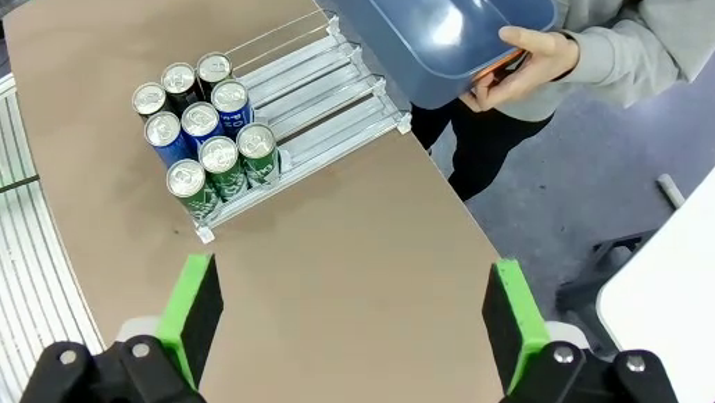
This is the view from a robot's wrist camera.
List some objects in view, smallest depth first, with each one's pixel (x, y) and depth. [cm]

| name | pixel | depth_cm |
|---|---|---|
| green soda can | [186, 181] | 62.0 |
| green soda can | [218, 154] | 63.7 |
| blue soda can | [163, 131] | 64.8 |
| green soda can | [256, 143] | 64.9 |
| blue soda can | [200, 122] | 65.5 |
| blue soda can | [231, 99] | 67.5 |
| black soda can | [179, 82] | 70.0 |
| black soda can | [213, 68] | 71.4 |
| white can rack | [313, 86] | 84.4 |

